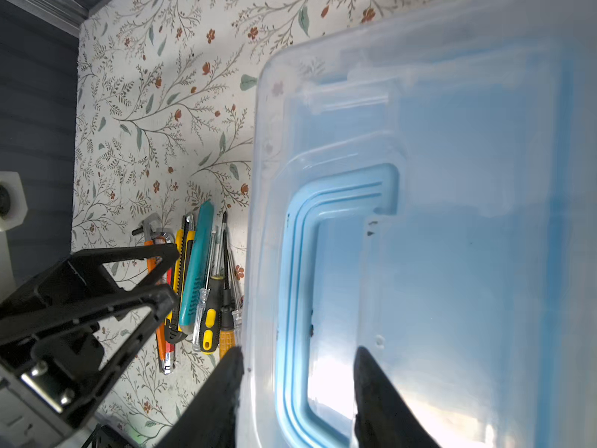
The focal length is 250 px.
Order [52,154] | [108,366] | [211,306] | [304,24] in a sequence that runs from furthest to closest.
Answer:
[52,154]
[211,306]
[304,24]
[108,366]

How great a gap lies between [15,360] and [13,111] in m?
0.61

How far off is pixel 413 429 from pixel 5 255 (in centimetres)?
24.3

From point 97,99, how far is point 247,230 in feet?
1.44

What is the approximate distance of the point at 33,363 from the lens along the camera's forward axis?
0.413 ft

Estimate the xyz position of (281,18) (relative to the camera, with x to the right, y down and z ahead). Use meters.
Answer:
(-0.019, -0.215, 0.276)

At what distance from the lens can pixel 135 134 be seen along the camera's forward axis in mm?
411

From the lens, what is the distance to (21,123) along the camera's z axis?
488 mm

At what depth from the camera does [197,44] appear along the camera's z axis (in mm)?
342

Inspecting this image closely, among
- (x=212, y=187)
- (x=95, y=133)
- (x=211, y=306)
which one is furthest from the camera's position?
(x=95, y=133)

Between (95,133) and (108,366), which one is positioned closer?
(108,366)

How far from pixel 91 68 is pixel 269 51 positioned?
0.44 m

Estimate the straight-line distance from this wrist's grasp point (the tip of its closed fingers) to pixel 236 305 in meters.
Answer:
0.22

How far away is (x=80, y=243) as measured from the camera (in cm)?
50.0

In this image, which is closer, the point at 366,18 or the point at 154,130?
the point at 366,18

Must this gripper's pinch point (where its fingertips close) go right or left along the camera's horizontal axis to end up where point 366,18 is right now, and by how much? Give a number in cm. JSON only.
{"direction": "right", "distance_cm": 6.5}

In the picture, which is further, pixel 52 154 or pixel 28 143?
pixel 52 154

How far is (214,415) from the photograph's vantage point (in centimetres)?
6.5

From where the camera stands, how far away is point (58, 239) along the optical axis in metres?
0.54

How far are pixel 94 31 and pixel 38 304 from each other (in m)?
0.57

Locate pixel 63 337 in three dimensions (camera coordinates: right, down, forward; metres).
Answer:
(-0.138, 0.062, 0.148)

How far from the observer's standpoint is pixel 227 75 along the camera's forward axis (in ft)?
1.03

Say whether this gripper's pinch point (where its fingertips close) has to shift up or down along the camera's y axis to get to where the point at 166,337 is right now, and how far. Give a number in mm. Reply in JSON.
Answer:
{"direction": "down", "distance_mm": 92}

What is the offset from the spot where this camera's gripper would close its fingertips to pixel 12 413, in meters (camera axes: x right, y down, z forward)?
(-0.142, 0.040, 0.031)

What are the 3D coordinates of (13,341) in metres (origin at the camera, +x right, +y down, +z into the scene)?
(-0.138, 0.053, 0.122)

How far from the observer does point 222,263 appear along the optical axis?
31.1 centimetres

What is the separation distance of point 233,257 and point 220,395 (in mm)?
243
